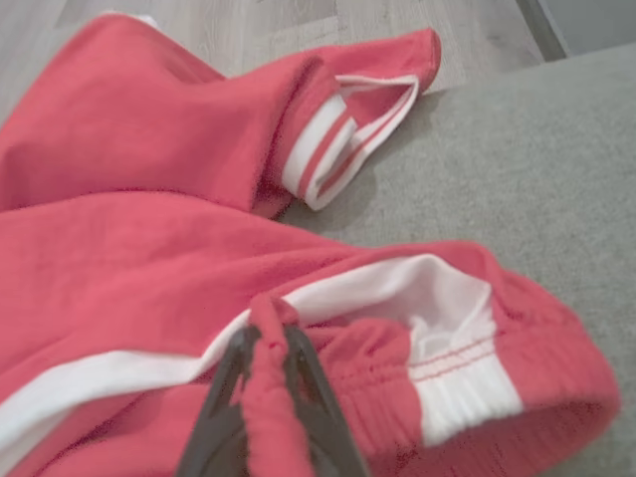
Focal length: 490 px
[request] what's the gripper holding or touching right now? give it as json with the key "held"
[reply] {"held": "red fabric"}
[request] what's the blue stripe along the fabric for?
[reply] the stripe along the fabric is actually white, not blue, and it looks like decorative trim.
[request] Please determine how far apart the point at (32, 218) and the red garment near (79, 261) are.
[reply] 24 mm
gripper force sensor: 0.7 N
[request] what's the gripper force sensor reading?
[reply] the gripper force sensor reads 0.7 N.
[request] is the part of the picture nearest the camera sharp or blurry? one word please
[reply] blurry
[request] Range to the point at (137, 248)?
[reply] 152 mm
